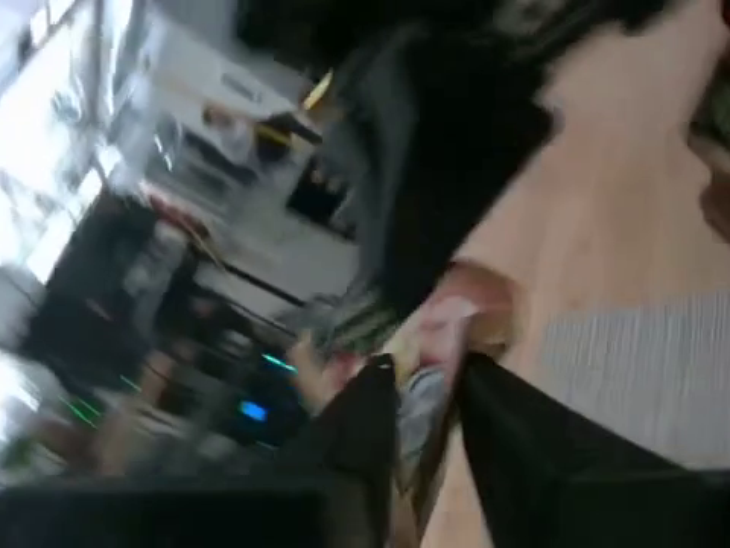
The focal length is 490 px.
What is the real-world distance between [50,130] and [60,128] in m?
0.06

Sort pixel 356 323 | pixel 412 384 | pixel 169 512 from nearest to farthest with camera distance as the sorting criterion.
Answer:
pixel 169 512, pixel 412 384, pixel 356 323

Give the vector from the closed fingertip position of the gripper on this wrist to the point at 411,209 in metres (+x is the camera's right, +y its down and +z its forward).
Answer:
(0.001, -0.038, 0.031)

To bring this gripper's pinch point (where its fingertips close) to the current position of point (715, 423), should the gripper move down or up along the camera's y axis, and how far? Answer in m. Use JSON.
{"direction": "down", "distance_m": 0.050}

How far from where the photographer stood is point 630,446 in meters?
0.06

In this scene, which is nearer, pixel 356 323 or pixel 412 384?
pixel 412 384

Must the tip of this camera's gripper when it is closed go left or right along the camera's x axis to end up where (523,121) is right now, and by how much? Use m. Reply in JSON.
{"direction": "right", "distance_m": 0.036}

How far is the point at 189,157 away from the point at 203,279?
3.982ft

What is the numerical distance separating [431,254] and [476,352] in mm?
43

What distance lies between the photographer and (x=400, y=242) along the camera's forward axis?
0.14m

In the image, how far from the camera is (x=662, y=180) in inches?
12.63

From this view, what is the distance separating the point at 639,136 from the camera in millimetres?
358

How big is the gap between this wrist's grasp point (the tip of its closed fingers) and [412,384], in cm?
0.5

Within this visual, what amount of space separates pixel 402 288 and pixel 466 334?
1.15 inches

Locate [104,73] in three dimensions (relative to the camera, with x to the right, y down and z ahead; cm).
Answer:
(-191.3, -146.8, 364.4)

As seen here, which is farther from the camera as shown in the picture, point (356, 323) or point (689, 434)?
point (689, 434)

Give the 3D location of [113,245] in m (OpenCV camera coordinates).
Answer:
(-1.650, -0.184, 3.257)

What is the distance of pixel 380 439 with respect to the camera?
70 millimetres

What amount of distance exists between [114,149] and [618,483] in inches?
168.92

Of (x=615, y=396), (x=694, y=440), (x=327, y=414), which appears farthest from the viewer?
(x=615, y=396)

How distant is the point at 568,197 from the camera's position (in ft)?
1.30

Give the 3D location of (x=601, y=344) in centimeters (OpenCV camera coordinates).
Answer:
(14.6, 4.4, 30.0)

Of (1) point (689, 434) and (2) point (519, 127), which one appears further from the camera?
(1) point (689, 434)

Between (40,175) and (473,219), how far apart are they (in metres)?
3.98

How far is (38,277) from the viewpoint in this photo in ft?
10.28

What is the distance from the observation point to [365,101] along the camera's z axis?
0.502ft

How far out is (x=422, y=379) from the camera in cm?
10.9
